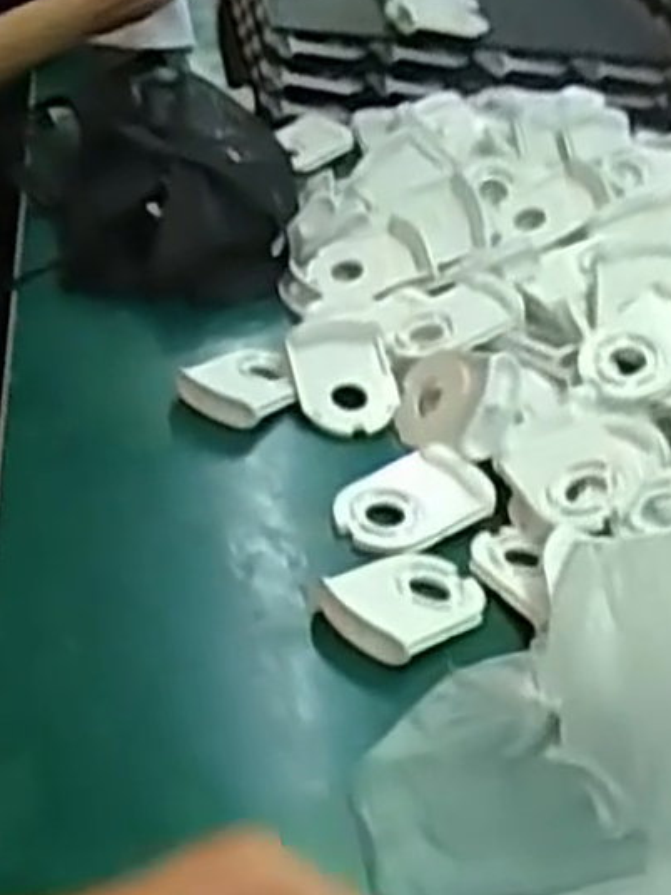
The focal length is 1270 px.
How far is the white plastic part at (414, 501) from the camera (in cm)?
66.5
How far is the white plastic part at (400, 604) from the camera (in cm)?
61.0
